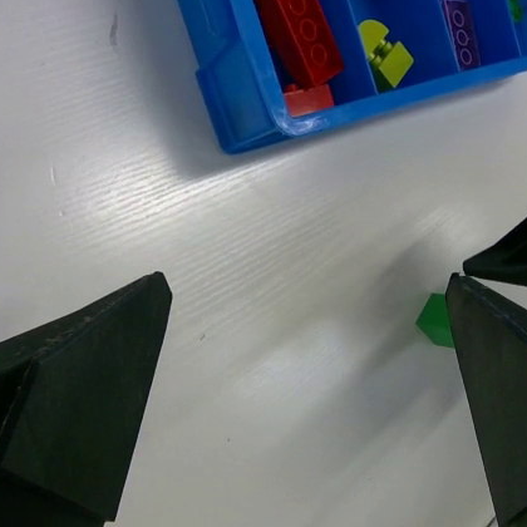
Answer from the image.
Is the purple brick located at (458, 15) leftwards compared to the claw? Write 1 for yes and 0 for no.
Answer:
0
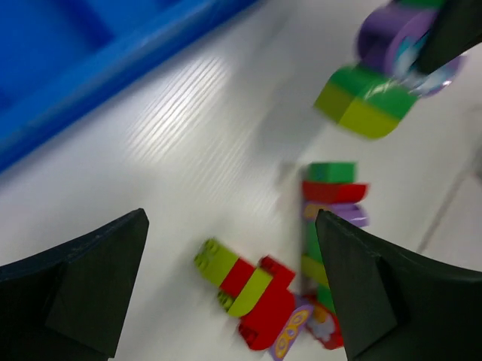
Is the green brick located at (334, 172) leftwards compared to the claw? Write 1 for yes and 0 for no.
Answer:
0
